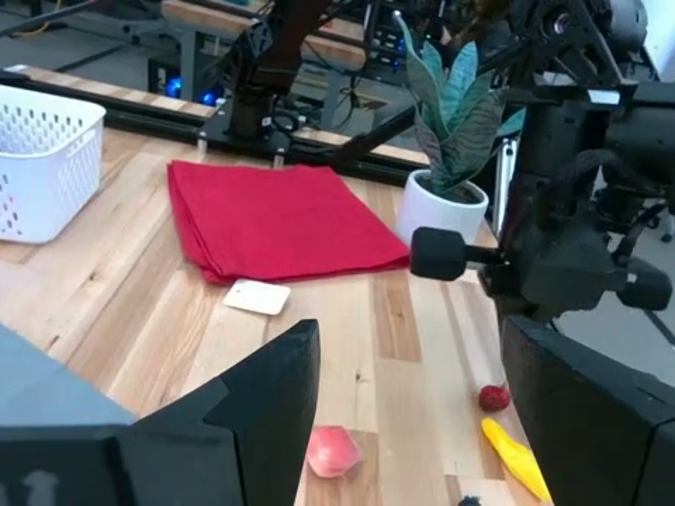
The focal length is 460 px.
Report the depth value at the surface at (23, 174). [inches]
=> Around 14.4 inches
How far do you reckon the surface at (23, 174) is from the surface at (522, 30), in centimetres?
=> Around 38.3 centimetres
